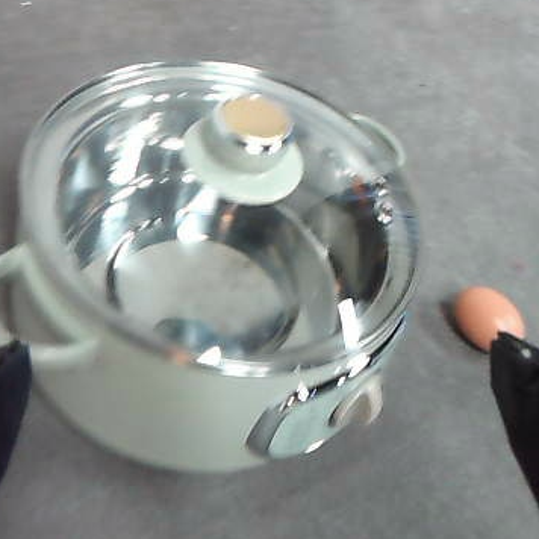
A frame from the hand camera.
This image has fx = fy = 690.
Depth estimate for the lid, please. Report lengths in m. Answer in JSON.
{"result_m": 0.511}
To pick up the lid, how wide is it across, in m? Answer in JSON.
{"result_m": 0.235}
